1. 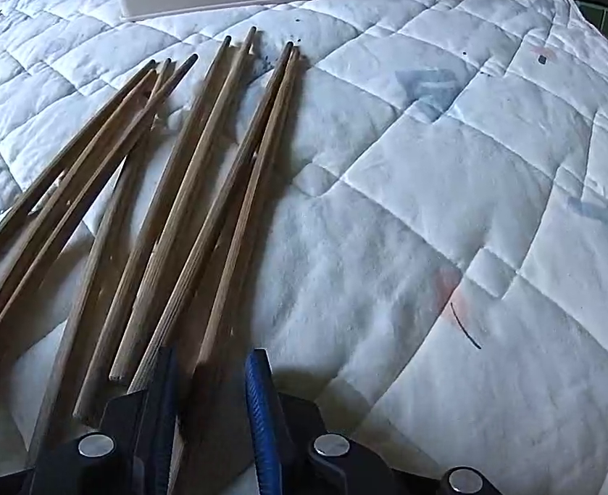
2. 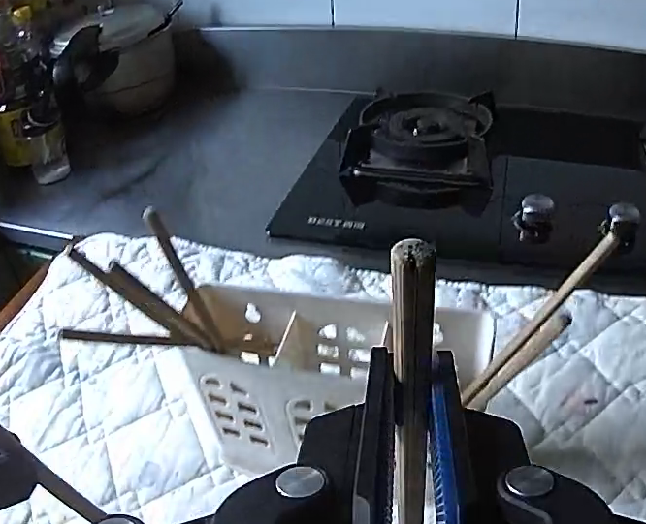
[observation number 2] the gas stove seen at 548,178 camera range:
78 centimeters
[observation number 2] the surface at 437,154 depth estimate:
78 centimeters
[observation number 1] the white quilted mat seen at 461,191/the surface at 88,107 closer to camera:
The white quilted mat seen at 461,191
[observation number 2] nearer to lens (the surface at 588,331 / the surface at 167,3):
The surface at 588,331
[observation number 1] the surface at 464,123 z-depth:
21 centimeters
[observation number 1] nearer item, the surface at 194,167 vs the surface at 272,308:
The surface at 272,308
